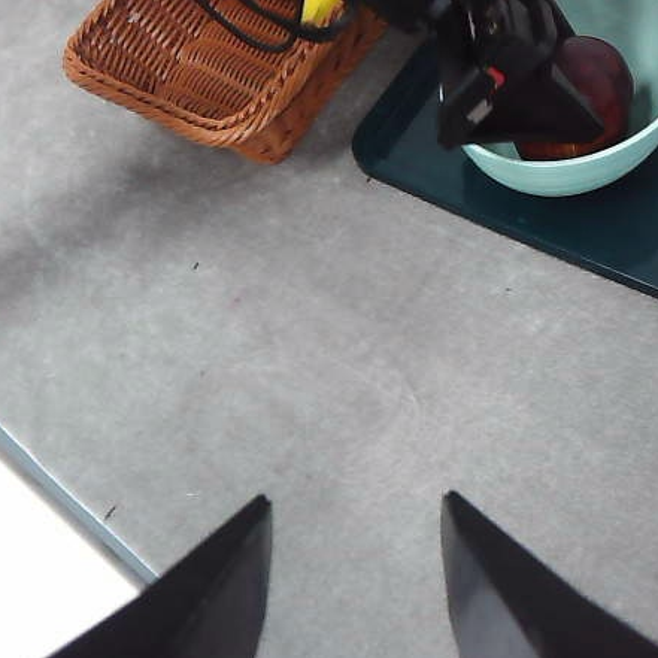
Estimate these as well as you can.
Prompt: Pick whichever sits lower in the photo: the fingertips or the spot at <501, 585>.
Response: the spot at <501, 585>

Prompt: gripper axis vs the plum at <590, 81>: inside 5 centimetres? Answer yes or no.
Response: no

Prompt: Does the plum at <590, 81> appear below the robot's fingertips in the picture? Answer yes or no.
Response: no

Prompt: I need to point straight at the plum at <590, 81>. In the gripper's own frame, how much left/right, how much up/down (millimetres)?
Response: right 110 millimetres, up 77 millimetres

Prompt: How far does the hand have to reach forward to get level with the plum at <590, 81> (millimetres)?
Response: approx. 237 millimetres

